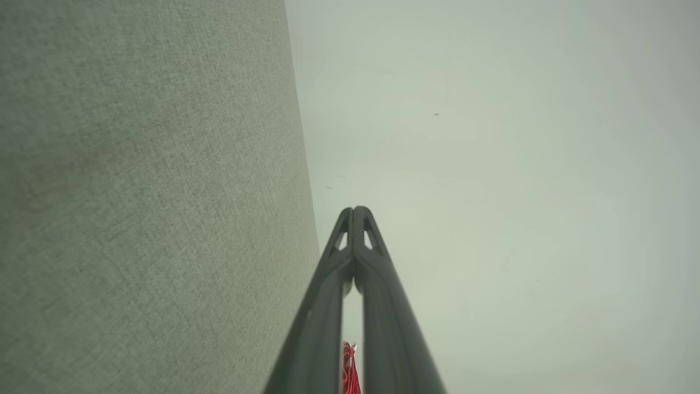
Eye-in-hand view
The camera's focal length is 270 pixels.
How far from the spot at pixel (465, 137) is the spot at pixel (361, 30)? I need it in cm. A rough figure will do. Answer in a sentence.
The straight-line distance between the spot at pixel (361, 30) and the spot at pixel (465, 137) is 25 cm.
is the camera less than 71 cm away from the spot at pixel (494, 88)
Yes
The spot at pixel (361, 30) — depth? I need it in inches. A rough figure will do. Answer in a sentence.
The spot at pixel (361, 30) appears at a camera distance of 16 in.
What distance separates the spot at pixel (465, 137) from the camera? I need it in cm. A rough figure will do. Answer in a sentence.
The estimated depth of the spot at pixel (465, 137) from the camera is 47 cm.
